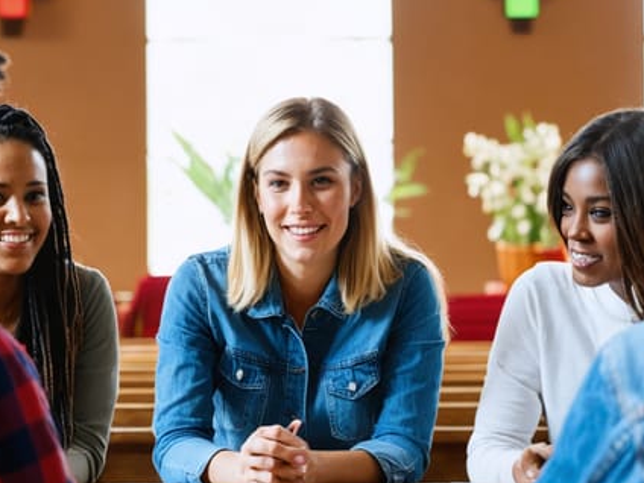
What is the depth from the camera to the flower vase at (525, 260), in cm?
521.1
